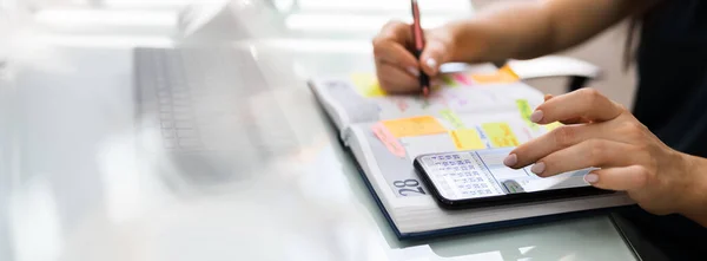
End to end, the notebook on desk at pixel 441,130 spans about 26.9 centimetres.
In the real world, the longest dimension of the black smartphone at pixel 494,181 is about 13.8 centimetres.
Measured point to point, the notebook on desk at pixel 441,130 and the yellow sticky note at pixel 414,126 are 2.2 centimetres apart.
